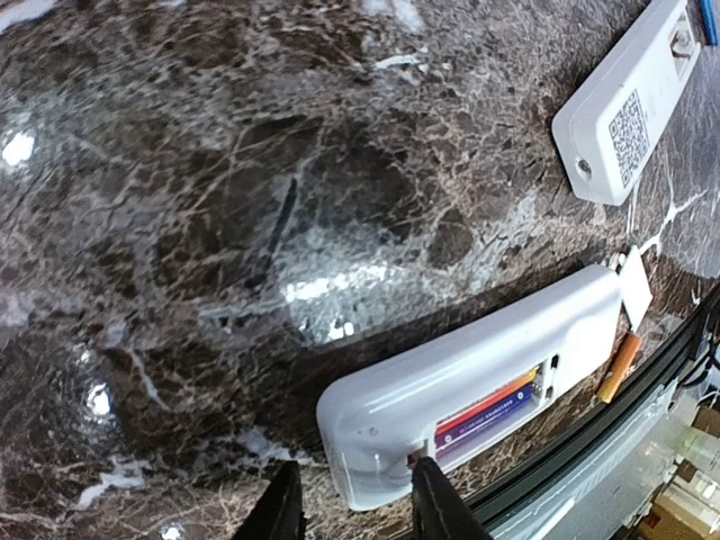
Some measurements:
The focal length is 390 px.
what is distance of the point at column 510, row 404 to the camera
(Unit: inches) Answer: about 4.4 inches
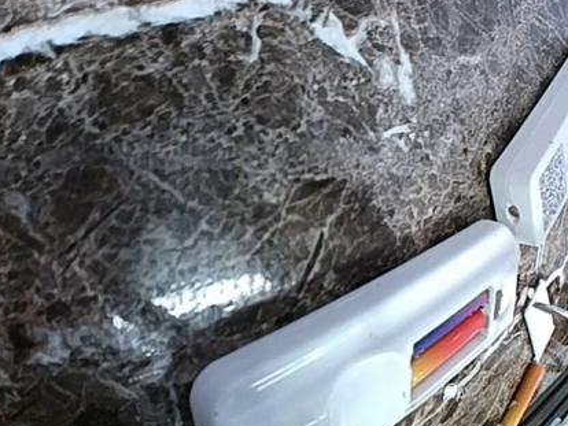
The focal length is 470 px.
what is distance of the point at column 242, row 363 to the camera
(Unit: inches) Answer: about 3.9 inches
